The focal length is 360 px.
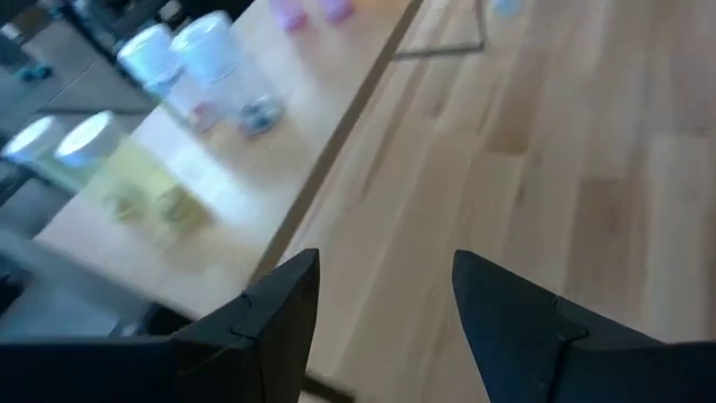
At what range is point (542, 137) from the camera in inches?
12.64

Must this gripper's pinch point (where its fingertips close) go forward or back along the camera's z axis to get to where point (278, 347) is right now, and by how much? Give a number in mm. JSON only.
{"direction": "back", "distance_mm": 45}

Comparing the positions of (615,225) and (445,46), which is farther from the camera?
(445,46)

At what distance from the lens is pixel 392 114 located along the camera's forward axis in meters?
0.41

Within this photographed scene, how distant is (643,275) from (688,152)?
11.0cm

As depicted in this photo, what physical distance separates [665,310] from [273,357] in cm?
25.1

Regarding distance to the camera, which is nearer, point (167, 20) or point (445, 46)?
point (445, 46)

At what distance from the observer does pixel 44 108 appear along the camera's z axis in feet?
12.50

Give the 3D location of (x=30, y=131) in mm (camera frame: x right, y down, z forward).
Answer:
(-170, -38, 185)

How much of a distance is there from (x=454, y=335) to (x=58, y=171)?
0.847 feet

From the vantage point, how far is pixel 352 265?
1.026 feet

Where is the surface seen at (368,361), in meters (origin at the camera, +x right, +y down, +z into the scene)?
(0.006, 0.113, 0.260)

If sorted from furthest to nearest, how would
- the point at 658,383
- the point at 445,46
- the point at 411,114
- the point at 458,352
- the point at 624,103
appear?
the point at 445,46 → the point at 411,114 → the point at 624,103 → the point at 458,352 → the point at 658,383

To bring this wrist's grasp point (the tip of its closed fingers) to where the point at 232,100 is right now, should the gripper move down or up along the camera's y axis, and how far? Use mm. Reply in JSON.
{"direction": "up", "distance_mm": 77}

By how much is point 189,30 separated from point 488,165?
0.25 m

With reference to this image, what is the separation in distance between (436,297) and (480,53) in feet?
0.99

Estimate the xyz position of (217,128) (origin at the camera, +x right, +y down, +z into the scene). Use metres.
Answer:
(-0.095, -0.051, 0.241)

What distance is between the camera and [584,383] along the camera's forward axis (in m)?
0.06

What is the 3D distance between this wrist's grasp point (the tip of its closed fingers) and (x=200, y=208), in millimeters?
132

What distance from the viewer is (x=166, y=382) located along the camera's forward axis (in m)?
0.04

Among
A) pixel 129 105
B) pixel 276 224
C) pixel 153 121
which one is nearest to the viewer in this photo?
pixel 276 224

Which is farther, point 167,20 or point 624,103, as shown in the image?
point 167,20

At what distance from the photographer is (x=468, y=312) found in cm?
9.4

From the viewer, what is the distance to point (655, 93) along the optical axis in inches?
11.98

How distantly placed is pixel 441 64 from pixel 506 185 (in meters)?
0.20

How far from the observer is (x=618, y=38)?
0.36 metres

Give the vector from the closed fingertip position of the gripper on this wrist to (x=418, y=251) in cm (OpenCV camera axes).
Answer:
(3.8, 1.9, 18.9)
